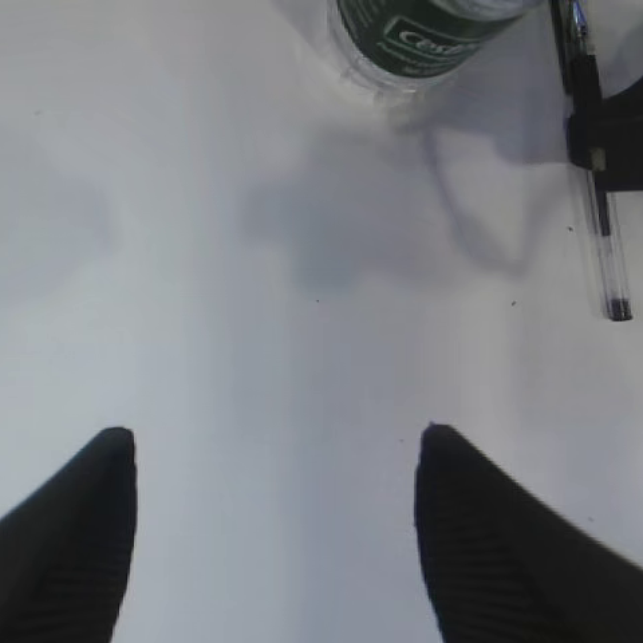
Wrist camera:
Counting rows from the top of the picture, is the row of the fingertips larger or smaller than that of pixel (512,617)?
Smaller.
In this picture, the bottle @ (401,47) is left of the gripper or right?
Right.
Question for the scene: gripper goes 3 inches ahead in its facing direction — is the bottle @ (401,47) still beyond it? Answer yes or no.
Yes.
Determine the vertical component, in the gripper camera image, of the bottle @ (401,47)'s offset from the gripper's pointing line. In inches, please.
Up 2.8 inches.
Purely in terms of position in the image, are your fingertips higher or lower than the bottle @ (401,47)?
Lower.
